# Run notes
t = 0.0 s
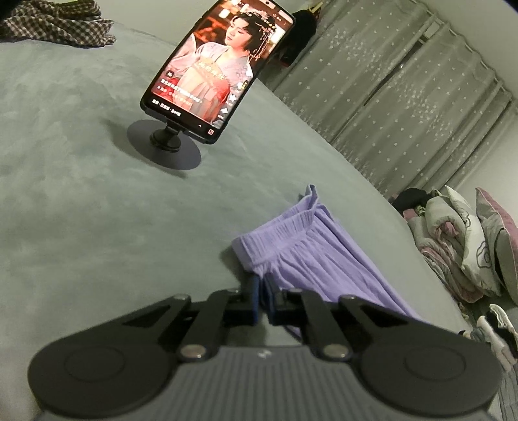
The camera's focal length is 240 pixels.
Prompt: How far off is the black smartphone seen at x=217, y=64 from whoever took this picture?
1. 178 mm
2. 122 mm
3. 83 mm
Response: 1

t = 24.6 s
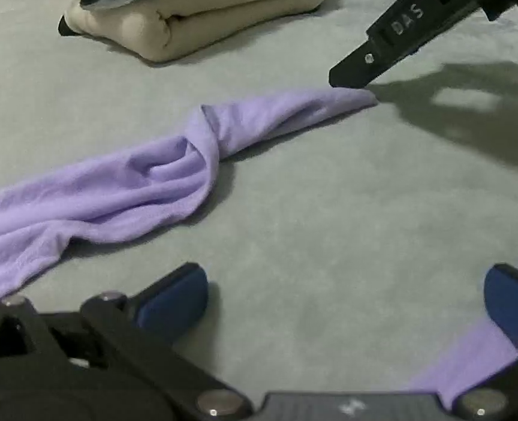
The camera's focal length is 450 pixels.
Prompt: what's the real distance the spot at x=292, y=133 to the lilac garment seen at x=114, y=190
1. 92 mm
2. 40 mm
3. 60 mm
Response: 1

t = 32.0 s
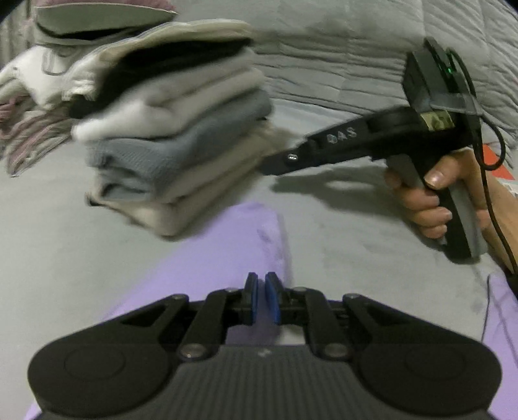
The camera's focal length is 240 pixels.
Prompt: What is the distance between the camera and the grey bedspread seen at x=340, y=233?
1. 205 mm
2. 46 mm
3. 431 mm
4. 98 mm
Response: 1

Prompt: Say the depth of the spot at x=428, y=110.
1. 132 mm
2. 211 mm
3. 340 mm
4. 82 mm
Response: 1

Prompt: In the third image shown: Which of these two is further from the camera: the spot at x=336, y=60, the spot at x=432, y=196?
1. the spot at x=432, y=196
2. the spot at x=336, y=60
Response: 2

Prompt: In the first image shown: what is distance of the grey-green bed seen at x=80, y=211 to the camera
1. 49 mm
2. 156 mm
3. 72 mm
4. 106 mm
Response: 4

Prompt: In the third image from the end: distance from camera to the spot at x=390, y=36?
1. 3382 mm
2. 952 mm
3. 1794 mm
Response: 3

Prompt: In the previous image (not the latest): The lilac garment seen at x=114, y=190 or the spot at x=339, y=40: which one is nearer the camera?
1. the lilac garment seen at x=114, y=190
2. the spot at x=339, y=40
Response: 1

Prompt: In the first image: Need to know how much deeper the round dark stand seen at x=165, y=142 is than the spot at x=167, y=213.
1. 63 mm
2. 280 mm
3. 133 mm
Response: 1

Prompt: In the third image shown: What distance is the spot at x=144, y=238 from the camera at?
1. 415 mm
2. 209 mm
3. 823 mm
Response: 2

